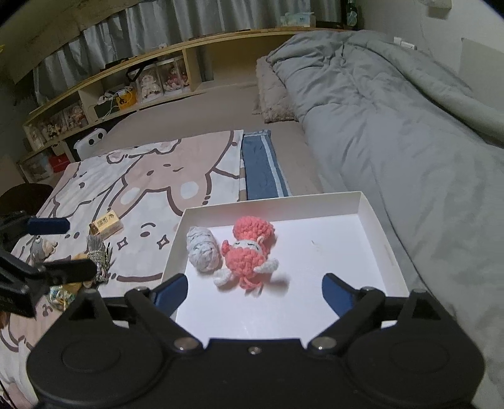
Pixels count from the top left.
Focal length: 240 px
Distance to the camera of the folded blue towel at <261, 167>, compared with the striped tassel toy at <98, 255>: farther.
Left/right direction to push the pink crocheted doll to the shallow white box at <372, 220>: right.
If the small yellow box at <105, 225> were picked up and set down at the pink crocheted doll, it would have traveled across the image to the right.
From the camera's view, relative to the pink crocheted doll, the striped tassel toy at <98, 255> is on the left.
